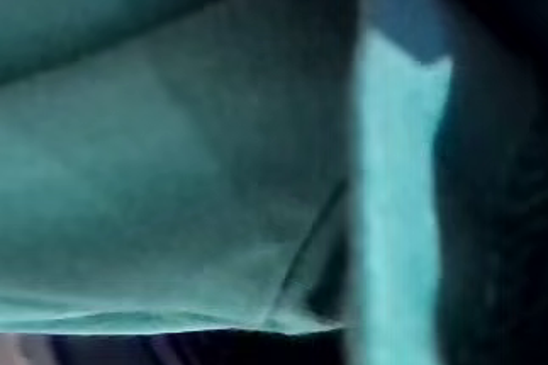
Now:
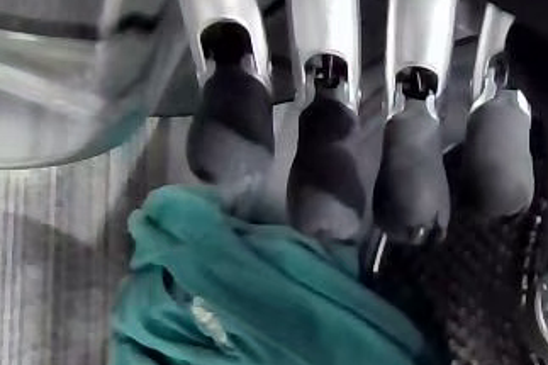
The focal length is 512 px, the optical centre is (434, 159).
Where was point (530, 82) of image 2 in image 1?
on the gripper
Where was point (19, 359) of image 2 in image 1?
out of view
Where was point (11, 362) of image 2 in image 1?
out of view
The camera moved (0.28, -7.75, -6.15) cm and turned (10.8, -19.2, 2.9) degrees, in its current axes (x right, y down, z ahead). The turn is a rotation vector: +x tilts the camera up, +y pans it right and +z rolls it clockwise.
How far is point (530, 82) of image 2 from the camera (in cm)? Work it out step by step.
In image 1: it moves with the camera, so can't triangulate
Estimated depth ≈ 7.8 cm
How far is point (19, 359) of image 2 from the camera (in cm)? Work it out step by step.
In image 1: out of view, so can't triangulate
Estimated depth ≈ 49.2 cm
